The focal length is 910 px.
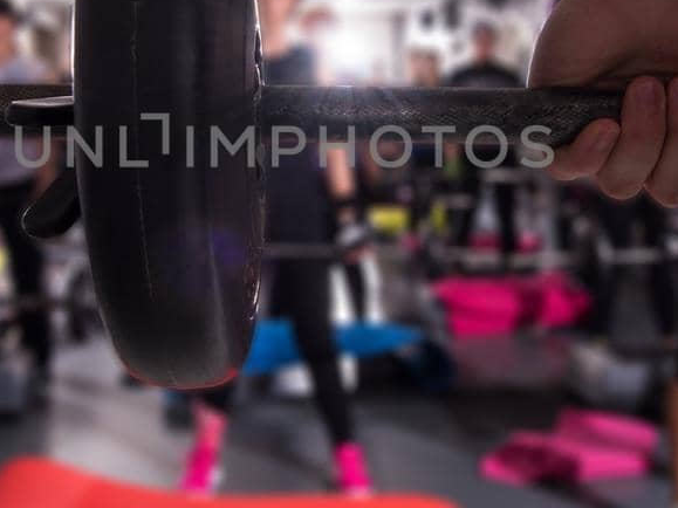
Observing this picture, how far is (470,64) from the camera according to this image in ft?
18.3

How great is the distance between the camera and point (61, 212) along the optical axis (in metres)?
0.56

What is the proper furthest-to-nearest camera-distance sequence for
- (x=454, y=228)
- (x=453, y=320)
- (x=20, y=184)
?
1. (x=454, y=228)
2. (x=453, y=320)
3. (x=20, y=184)

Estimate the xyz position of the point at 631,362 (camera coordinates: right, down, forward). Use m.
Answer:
(1.09, 0.39, 3.57)

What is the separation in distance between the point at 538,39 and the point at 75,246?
4.87 metres

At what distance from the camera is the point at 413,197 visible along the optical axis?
21.2 ft

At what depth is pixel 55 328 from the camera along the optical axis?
4.76 m

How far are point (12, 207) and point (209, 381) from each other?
336 cm

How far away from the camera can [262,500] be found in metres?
2.31

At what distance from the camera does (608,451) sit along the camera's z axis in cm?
307

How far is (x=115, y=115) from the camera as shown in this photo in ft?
1.54

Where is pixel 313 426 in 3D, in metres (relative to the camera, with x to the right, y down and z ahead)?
(-0.10, 0.62, 3.43)

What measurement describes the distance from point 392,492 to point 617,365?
3.83 feet

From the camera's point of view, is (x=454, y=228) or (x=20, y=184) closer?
(x=20, y=184)

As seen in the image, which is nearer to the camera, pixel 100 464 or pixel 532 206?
pixel 100 464

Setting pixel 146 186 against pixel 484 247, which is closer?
pixel 146 186

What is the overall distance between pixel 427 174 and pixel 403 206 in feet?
4.03

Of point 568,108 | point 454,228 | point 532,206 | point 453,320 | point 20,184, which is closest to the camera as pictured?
point 568,108

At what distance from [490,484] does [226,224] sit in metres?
2.57

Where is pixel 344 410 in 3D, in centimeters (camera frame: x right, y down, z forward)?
(1, 44, 273)

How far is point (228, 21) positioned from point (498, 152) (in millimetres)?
279

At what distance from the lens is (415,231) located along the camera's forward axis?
6.10 meters

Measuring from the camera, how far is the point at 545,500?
282 cm
